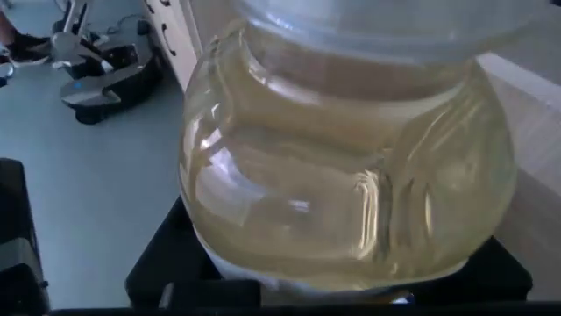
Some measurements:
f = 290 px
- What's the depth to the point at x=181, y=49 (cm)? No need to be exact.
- 85 centimetres
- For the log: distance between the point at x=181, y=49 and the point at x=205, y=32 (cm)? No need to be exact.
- 20 centimetres
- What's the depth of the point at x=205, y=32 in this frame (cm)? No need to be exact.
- 68 centimetres
